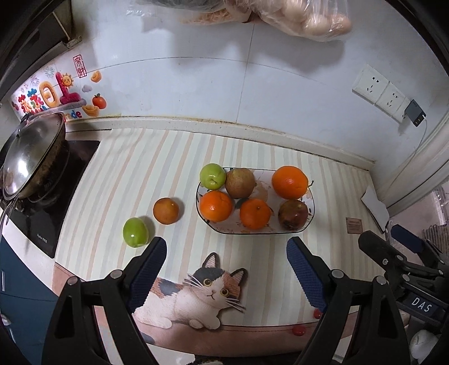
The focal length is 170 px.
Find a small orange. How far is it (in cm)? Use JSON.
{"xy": [289, 181], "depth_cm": 34.7}
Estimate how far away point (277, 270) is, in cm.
32.8
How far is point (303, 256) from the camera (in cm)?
8.8
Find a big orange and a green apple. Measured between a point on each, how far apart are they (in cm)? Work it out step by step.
Big orange: pixel (254, 210), depth ≈ 32.8 cm
Green apple: pixel (212, 175), depth ≈ 33.3 cm
Difference across the image ≈ 10.6 cm
Depth difference = 33.3 - 32.8 = 0.5 cm
Total distance = √(difference across the image² + depth difference²) = √(10.6² + 0.5²) = 10.6 cm
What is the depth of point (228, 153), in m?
0.463
